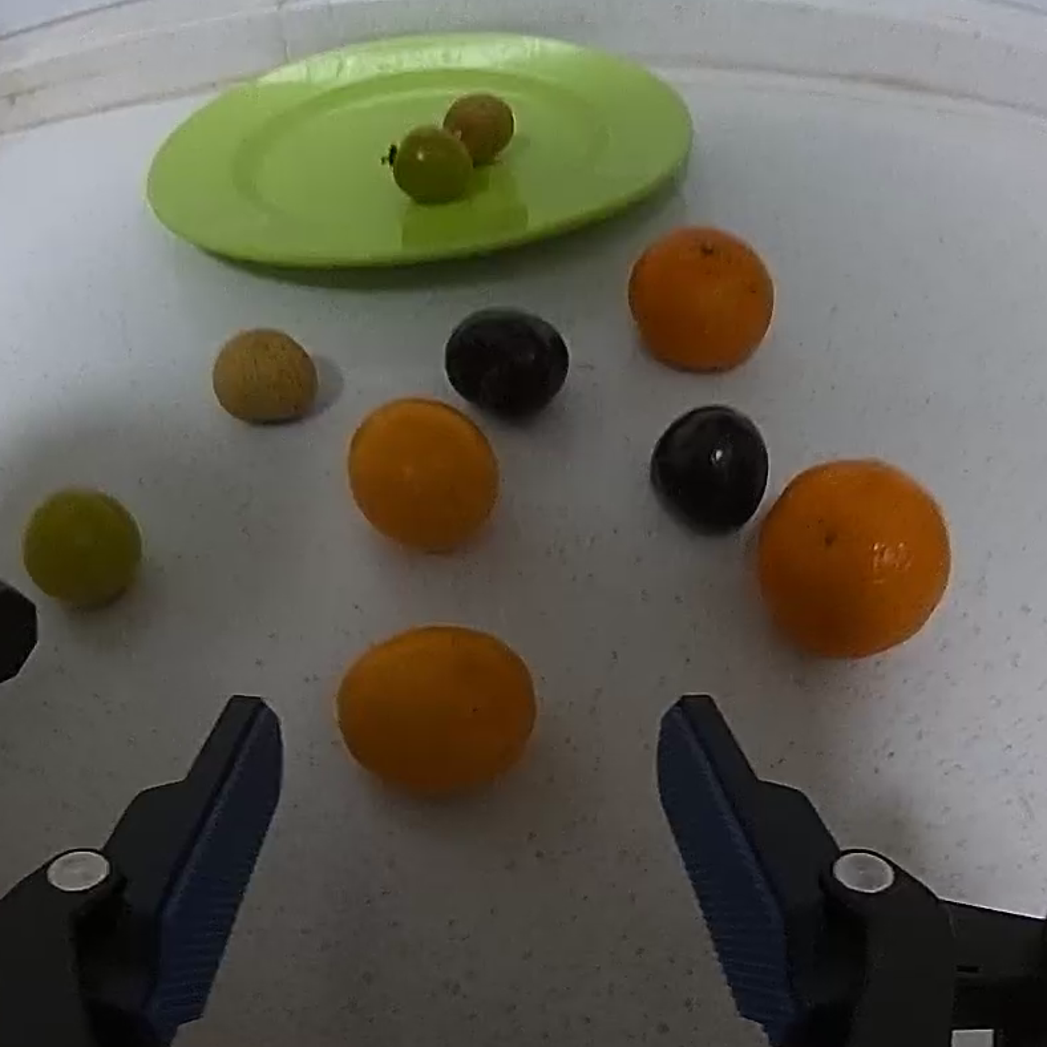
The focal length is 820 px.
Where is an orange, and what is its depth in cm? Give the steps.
Position in the image: (439, 708)
Edge pixels: (338, 728), (536, 695)
Span in pixels = √((536 − 338)² + (728 − 695)²) = 201 px
Real span ≈ 3.5 cm
Distance from the camera = focal length × real span / span in pixels = 820 × 3.5 / 201 = 14.3 cm
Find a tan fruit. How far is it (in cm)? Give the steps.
Position in the image: (266, 374)
Edge pixels: (264, 328), (264, 423)
Span in pixels = 423 − 328 = 95 px
Real span ≈ 2.5 cm
Distance from the camera = focal length × real span / span in pixels = 820 × 2.5 / 95 = 21.6 cm
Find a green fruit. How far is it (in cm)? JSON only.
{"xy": [83, 544], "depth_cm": 16.9}
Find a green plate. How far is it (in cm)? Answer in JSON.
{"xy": [298, 201], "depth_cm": 29.2}
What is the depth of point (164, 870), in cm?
7.3
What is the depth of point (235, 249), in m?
0.249
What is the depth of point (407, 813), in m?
0.145
